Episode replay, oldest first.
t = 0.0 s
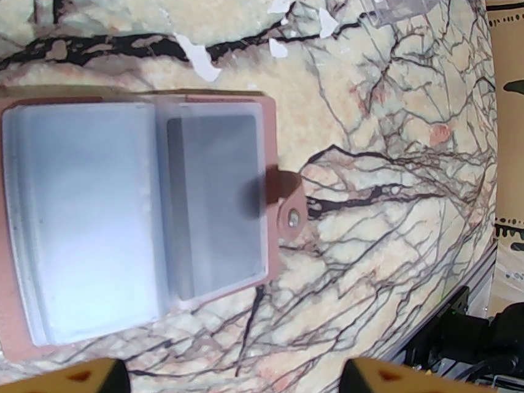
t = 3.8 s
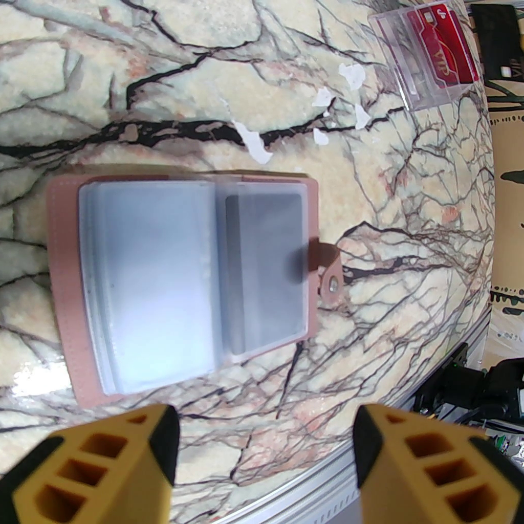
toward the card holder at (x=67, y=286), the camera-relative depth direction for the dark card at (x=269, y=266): closer
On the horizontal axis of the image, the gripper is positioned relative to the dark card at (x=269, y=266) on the left.
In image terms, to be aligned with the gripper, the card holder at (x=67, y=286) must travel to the right.
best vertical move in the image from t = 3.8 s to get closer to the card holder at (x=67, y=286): up
